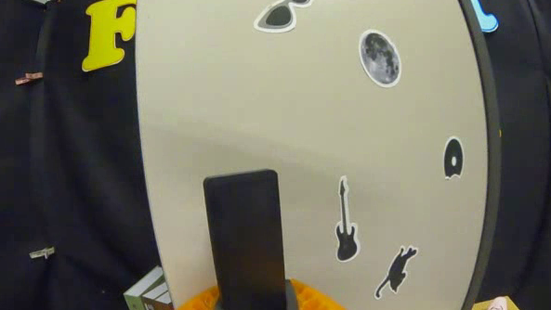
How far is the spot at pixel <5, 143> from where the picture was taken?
approximately 27.1 in
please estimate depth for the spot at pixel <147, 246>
approximately 35.2 in
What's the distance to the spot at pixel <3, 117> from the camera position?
approximately 26.9 in
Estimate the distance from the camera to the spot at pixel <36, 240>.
approximately 30.0 in
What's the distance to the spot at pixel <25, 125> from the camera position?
approximately 30.5 in
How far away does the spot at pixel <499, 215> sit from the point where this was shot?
approximately 32.7 in
